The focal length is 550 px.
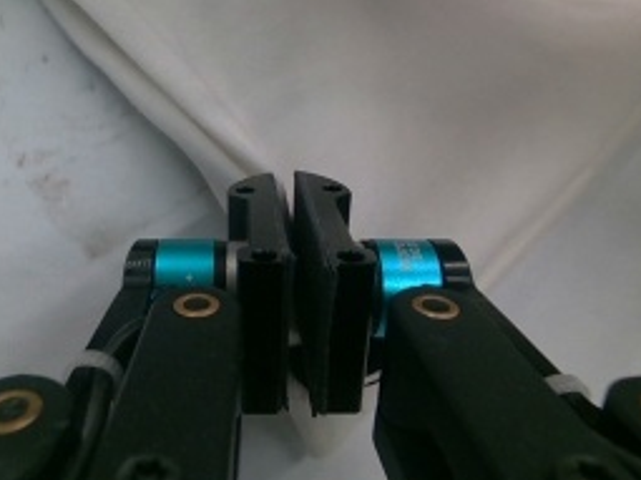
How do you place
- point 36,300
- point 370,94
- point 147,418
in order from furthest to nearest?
point 370,94, point 36,300, point 147,418

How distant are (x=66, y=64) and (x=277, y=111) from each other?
55mm

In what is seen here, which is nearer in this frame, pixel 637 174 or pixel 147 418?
pixel 147 418

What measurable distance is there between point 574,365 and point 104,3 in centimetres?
14.5

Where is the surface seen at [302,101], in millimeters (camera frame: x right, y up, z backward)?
(-5, 35, -137)

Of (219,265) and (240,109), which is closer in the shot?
(219,265)

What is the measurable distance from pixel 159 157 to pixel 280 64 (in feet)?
0.14

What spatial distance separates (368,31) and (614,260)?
9.4 centimetres

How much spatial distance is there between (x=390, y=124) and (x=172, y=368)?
10.4 cm

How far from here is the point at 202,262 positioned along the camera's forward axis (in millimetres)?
81

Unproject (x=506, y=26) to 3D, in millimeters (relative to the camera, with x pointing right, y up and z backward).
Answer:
(61, 71, -190)

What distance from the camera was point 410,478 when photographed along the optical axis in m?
0.08

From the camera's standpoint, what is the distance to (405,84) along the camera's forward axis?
0.16 meters

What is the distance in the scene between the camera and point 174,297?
7.1 cm

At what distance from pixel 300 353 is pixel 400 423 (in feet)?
0.08

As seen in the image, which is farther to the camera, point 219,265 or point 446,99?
point 446,99

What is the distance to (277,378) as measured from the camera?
3.34 inches

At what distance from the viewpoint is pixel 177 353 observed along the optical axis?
0.203ft

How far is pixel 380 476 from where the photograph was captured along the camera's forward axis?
0.10 meters

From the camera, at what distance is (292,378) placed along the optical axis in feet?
0.32

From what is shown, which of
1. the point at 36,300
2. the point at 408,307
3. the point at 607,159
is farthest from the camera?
the point at 607,159

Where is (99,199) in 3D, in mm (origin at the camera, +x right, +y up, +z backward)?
(-49, 9, -115)

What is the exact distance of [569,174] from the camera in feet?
0.56
